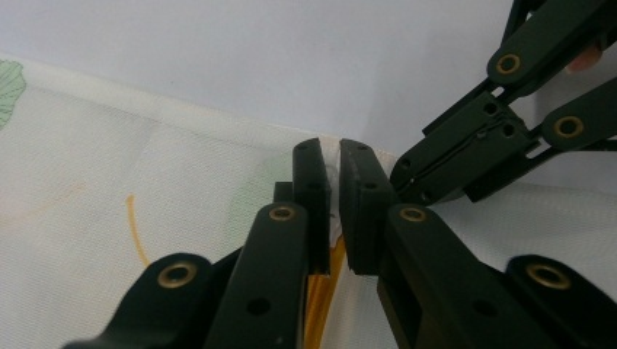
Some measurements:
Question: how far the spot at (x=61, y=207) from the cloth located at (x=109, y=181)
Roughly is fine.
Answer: 2 centimetres

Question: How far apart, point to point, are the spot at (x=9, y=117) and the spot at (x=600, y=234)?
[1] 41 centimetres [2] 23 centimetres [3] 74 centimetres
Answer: 2

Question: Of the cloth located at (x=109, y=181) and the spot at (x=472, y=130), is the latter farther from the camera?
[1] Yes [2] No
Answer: 2

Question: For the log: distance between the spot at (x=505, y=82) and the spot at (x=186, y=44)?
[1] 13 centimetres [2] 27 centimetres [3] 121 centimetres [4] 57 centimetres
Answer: 1

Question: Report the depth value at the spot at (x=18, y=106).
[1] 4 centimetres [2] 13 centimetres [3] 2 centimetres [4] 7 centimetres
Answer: 2

